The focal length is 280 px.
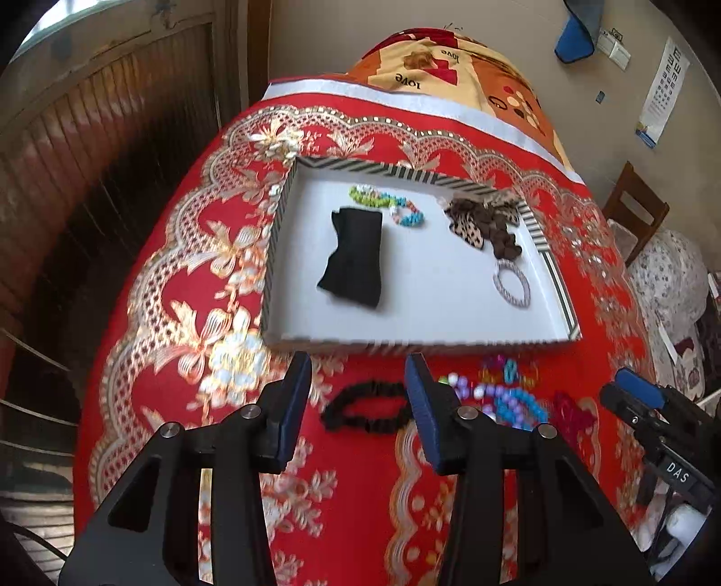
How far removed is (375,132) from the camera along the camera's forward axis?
0.38 meters

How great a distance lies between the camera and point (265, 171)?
0.33 m

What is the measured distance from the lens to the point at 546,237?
0.36 meters

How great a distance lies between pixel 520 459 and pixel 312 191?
1.051ft

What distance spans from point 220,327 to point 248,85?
2.266 feet

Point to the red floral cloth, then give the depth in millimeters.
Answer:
(189, 253), 249 millimeters

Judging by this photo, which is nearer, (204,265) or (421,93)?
(204,265)

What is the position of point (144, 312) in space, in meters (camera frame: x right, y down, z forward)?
(-0.204, 0.016, 0.209)

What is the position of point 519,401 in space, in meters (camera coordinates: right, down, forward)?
(0.158, 0.103, 0.224)

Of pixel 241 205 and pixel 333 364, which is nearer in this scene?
pixel 333 364

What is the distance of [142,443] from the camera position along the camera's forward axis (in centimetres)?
15.3

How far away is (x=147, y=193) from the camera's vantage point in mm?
353

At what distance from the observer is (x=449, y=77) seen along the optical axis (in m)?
0.41

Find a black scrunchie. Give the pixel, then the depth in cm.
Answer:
[365, 413], 20.4 cm

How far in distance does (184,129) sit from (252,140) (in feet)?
0.71

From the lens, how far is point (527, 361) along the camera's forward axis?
0.808ft

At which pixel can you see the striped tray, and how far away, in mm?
(419,345), 200 mm

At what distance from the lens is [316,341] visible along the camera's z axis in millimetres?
189

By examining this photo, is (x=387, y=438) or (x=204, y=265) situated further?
(x=204, y=265)

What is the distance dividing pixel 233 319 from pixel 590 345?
43.4cm
